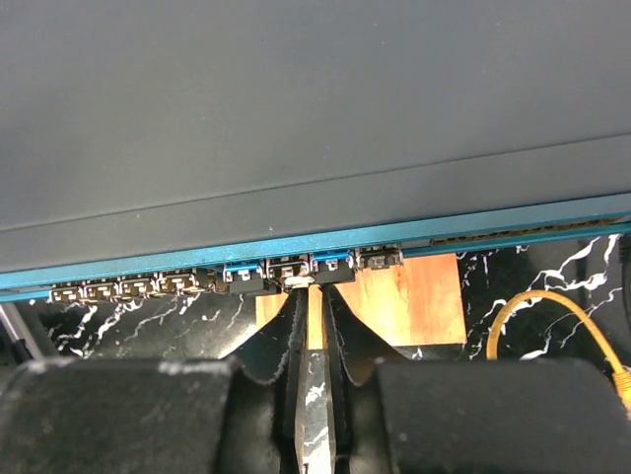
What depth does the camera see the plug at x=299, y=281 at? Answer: Looks like 4.8 inches.
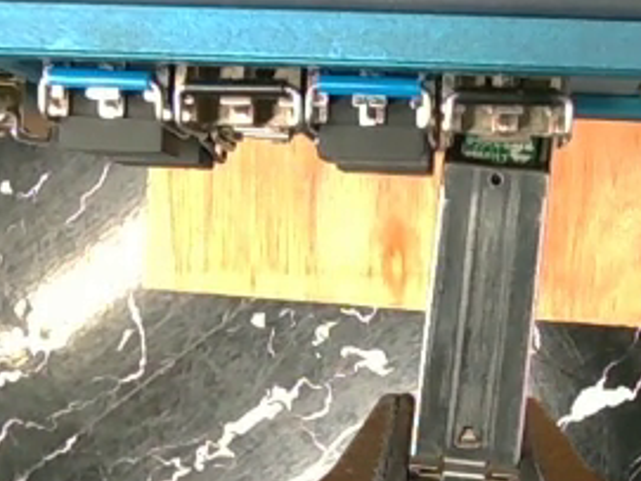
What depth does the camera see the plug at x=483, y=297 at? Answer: Looks like 4.4 inches.
